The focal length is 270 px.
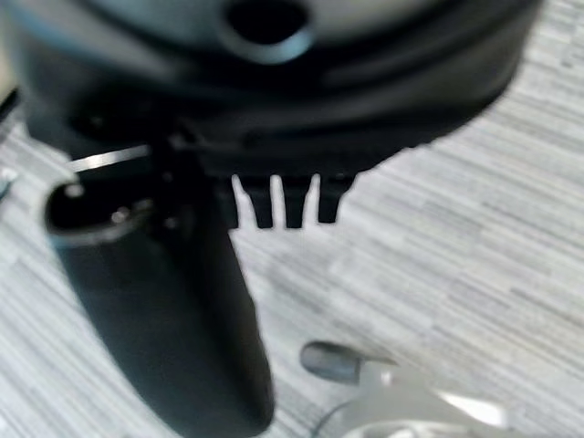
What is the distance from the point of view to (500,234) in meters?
0.591

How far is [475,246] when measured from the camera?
23.33 inches

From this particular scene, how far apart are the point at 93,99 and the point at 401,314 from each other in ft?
2.067

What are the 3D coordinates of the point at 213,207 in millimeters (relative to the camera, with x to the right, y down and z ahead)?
(-21, -6, 74)

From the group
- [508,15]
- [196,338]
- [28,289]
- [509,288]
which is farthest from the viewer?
[28,289]

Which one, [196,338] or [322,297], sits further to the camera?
[322,297]

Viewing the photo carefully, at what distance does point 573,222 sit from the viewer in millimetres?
574

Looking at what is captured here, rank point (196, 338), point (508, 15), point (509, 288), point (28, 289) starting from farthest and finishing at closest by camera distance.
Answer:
point (28, 289)
point (509, 288)
point (196, 338)
point (508, 15)

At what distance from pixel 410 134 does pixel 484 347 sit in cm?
65.3

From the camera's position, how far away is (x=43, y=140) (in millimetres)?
66

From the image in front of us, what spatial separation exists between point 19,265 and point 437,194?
1.122 metres

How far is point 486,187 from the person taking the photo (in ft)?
2.031

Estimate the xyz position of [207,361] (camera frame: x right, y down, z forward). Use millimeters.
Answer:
(-23, 37, 77)

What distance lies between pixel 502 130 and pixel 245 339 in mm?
799

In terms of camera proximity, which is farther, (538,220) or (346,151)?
(538,220)

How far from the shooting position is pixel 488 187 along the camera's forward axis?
24.34 inches

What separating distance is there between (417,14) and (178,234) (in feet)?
0.207

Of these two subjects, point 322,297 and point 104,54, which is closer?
point 104,54

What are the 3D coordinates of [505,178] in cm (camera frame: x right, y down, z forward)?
(47.9, -11.2, 61.8)

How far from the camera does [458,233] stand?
0.604 meters

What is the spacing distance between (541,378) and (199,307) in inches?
28.53

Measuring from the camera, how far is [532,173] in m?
0.610

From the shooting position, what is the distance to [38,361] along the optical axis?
0.694 meters
